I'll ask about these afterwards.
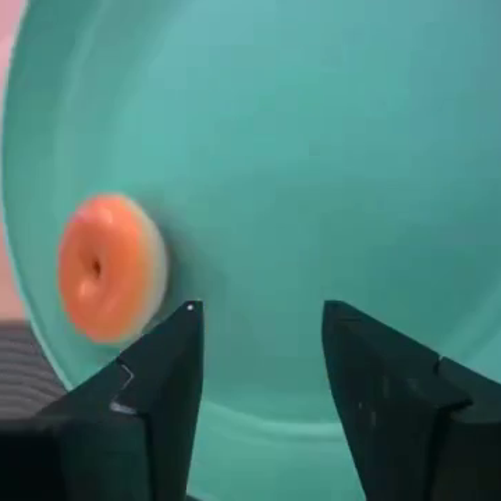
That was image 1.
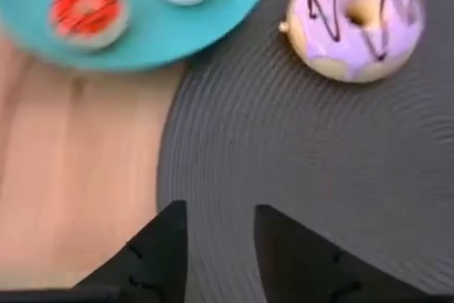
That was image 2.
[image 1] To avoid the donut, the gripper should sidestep right.
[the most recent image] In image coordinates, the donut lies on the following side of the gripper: right.
